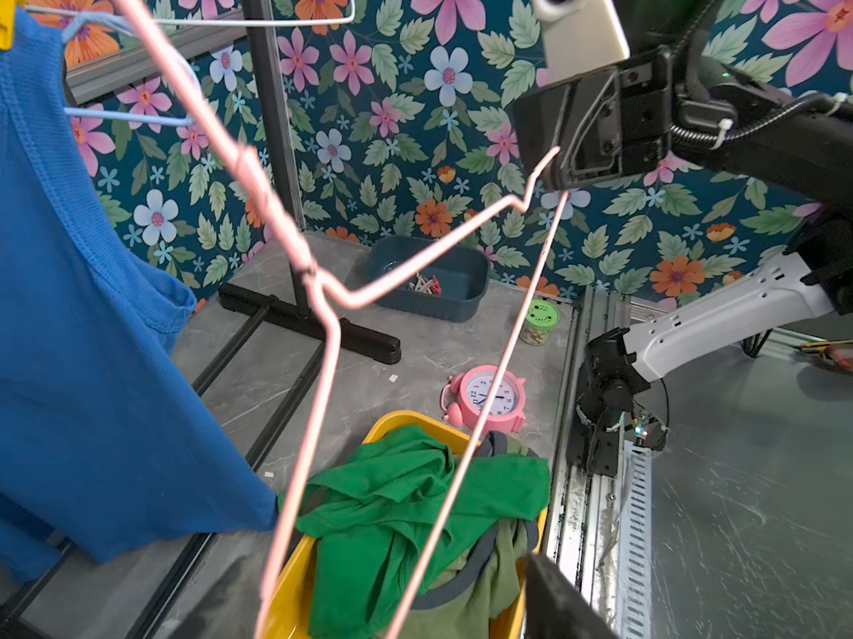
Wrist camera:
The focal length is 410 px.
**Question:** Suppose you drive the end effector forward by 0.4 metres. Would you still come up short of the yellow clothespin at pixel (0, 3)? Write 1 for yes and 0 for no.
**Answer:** 0

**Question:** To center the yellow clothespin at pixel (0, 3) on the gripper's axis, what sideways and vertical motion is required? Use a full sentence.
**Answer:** The alignment correction needed for the yellow clothespin at pixel (0, 3) in the end effector's frame is 18 centimetres left and 13 centimetres up.

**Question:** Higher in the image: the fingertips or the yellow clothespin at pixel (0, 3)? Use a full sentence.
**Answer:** In the image, the yellow clothespin at pixel (0, 3) appears higher than the fingertips.

